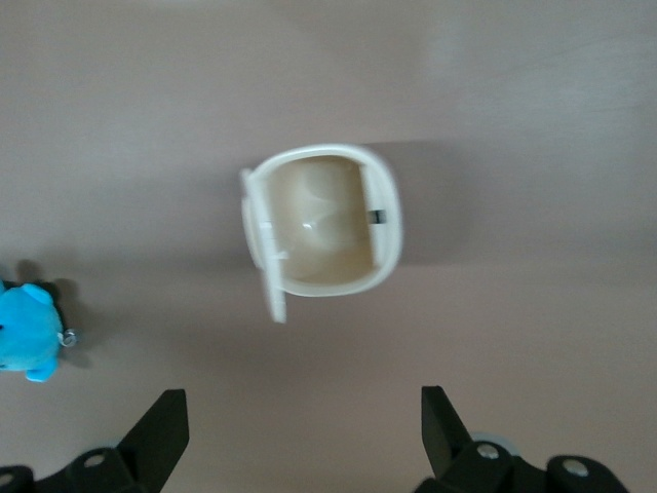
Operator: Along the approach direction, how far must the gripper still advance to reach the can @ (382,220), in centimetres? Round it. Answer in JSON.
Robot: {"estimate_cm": 18}
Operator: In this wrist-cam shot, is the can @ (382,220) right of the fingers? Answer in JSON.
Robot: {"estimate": true}
